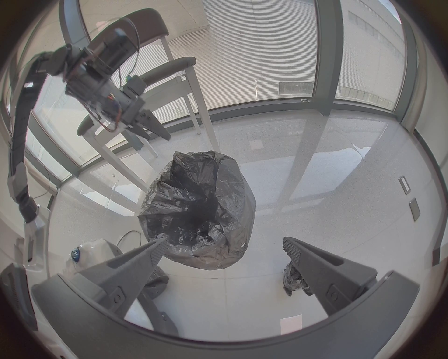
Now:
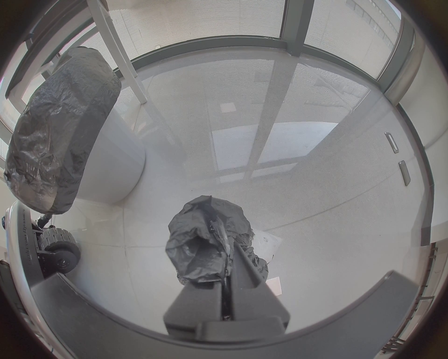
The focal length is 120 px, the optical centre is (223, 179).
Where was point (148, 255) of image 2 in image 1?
[246, 282]
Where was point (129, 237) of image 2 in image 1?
[231, 271]
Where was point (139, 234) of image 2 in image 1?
[240, 269]
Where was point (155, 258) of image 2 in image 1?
[252, 283]
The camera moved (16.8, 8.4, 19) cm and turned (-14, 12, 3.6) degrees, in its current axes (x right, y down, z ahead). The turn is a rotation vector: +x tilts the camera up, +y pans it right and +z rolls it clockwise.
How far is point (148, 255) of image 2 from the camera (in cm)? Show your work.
Match in image 1: (246, 282)
Lens distortion: too large to triangulate
Depth ≈ 19.1 cm
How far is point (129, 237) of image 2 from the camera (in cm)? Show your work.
Match in image 1: (231, 271)
Lens distortion: too large to triangulate
Depth ≈ 20.3 cm
